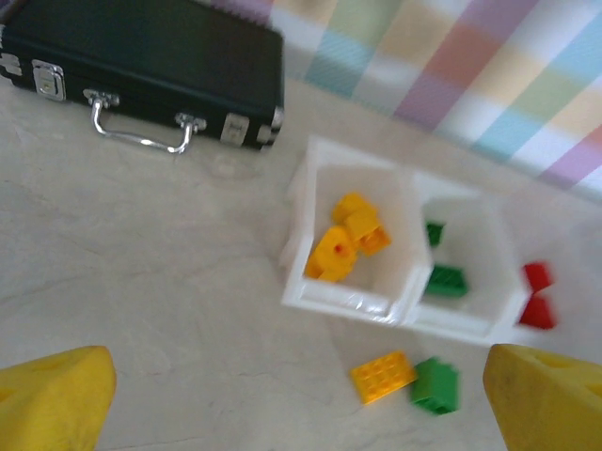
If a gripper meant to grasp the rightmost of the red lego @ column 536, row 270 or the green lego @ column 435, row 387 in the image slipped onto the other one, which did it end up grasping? the green lego
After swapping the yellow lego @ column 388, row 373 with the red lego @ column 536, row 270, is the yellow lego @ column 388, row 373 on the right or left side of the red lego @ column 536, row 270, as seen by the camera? right
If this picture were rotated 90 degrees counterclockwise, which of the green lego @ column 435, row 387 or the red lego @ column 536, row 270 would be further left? the red lego
